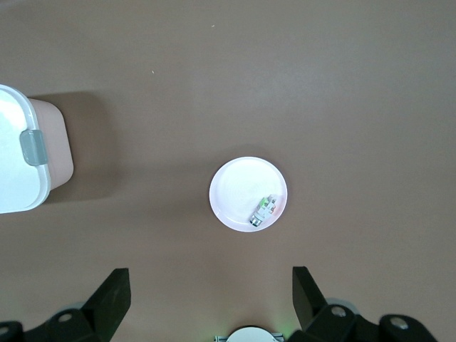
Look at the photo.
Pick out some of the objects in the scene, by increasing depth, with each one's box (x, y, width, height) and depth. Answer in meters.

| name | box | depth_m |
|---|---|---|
| white plastic container | [0, 85, 73, 129] | 0.506 |
| white round plate | [209, 157, 78, 75] | 0.664 |

